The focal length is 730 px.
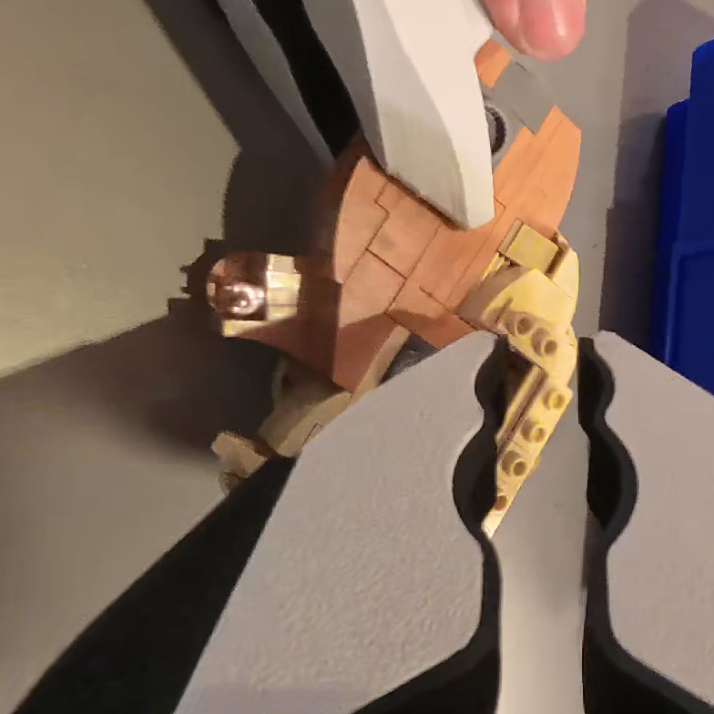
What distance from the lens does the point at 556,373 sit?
14.5cm

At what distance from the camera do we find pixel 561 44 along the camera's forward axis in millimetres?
121

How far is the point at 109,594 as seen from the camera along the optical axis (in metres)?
0.17

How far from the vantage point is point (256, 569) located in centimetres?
8.3

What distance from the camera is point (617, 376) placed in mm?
107

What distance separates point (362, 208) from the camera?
5.43 inches

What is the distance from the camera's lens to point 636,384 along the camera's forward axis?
4.10 inches

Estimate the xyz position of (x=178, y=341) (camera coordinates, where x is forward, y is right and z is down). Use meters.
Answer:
(0.178, -0.035, -0.003)

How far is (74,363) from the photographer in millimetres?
169

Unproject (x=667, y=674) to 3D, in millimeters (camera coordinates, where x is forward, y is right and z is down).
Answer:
(62, 29, 30)

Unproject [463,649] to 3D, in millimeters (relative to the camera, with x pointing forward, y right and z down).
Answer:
(69, 11, 28)

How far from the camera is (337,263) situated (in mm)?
138
